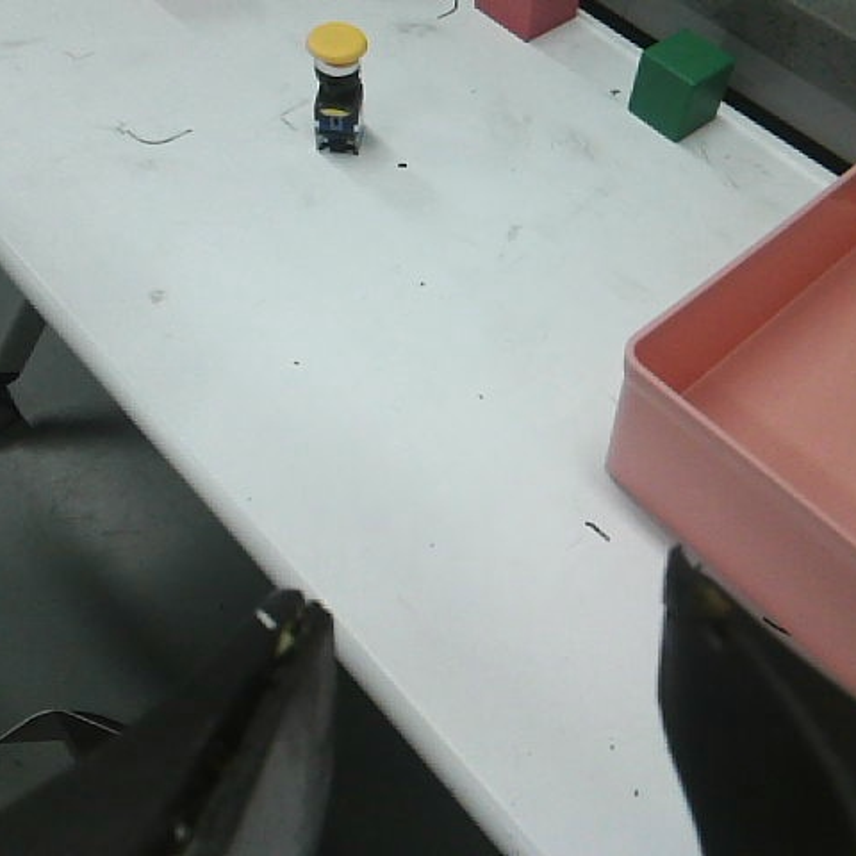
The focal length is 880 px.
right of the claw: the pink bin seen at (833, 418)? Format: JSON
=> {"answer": true}
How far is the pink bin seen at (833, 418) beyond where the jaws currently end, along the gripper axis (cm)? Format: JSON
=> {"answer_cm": 37.4}
